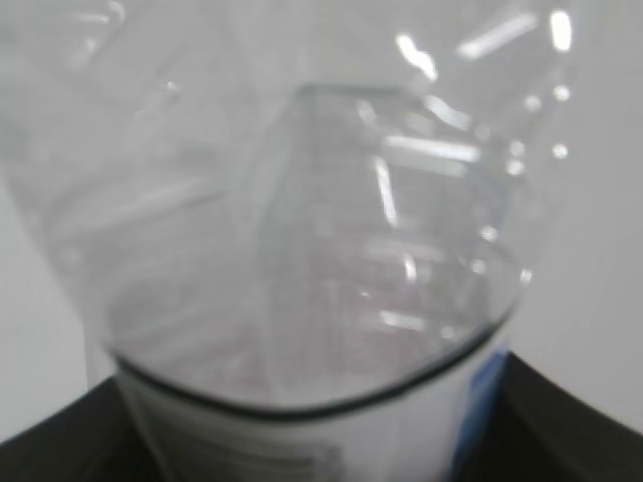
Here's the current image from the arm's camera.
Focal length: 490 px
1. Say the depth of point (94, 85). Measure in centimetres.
30.7 cm
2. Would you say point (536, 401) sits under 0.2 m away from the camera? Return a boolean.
true
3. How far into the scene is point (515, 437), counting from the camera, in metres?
0.071 m
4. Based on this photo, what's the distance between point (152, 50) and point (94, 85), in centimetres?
4.1 cm
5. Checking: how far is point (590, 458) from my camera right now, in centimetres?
6.2 cm
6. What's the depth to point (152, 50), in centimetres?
30.9 cm
